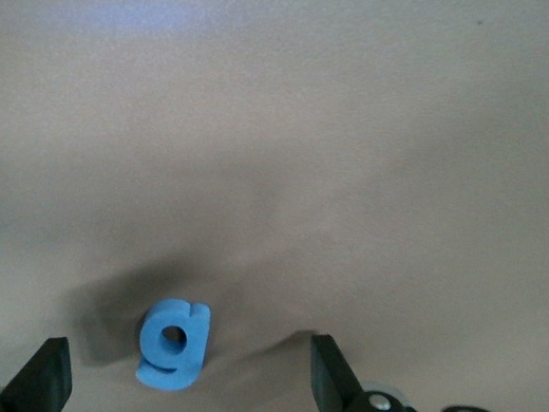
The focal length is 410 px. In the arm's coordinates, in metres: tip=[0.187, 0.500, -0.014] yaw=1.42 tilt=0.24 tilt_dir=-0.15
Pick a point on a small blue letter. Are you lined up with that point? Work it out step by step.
Small blue letter: at (170, 364)
Where the gripper would land: (191, 341)
Gap right in the picture ≈ -0.007 m
Gap up in the picture ≈ 0.006 m, ignoring height (the point only appears below the landing spot because of the viewpoint)
Picture right, in the arm's axes = (cos(yaw), sin(yaw)) = (cos(1.42), sin(1.42)) = (0.150, 0.989)
Picture up, in the arm's axes = (-sin(yaw), cos(yaw)) = (-0.989, 0.150)
Move = gap right * picture right + gap up * picture up = -0.007 * (0.150, 0.989) + 0.006 * (-0.989, 0.150) = (-0.007, -0.006) m
New position = tip + move = (0.187, 0.500) + (-0.007, -0.006) = (0.180, 0.494) m
Distance to move = sqrt((-0.007)^2 + (-0.006)^2) = 0.009 m
Lined up (within 0.02 m)? 0.009 < 0.02, so yes
